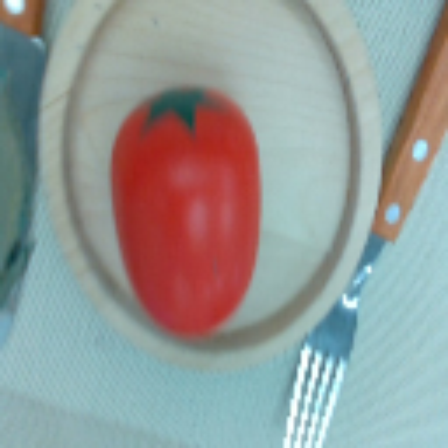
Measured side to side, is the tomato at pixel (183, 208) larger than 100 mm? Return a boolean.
False
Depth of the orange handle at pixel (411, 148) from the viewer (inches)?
7.4 in, roughly.
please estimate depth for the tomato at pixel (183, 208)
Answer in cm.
I'd say 15.0 cm.
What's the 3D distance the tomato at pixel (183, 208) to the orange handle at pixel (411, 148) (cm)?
Estimated: 10.5 cm.
